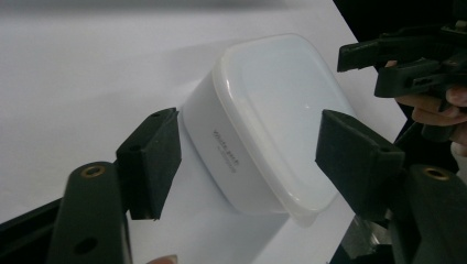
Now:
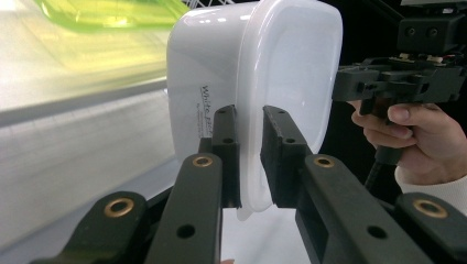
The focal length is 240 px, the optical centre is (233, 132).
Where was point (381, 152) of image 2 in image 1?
moved
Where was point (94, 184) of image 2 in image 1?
out of view
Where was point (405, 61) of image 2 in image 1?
moved
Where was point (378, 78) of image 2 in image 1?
moved
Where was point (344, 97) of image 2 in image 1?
moved
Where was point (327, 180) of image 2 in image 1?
on the gripper
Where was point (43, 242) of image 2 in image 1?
out of view
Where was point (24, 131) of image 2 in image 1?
out of view
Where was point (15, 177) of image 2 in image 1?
out of view
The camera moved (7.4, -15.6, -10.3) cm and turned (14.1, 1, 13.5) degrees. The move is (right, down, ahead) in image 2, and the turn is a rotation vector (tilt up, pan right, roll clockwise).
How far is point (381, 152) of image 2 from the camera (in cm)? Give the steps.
Same point in image 1: it moved, so can't triangulate
Depth ~ 26.4 cm
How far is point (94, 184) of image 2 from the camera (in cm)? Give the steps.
Same point in image 1: out of view, so can't triangulate
Depth ~ 32.7 cm
